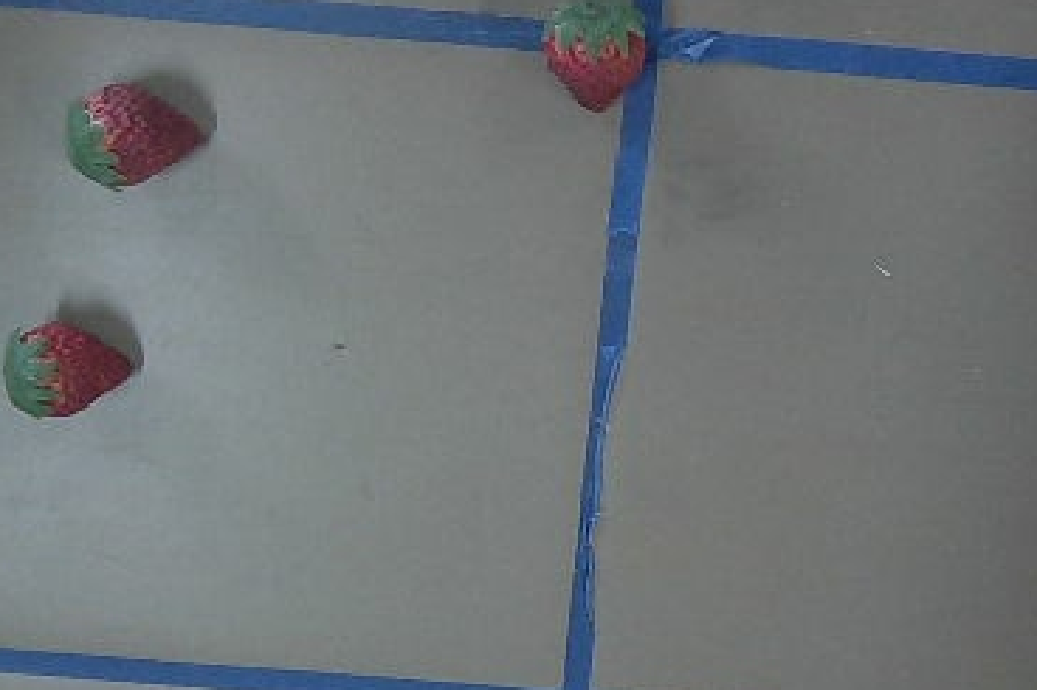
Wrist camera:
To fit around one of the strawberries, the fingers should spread 35 millimeters.
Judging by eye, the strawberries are 396 millimeters from the camera.
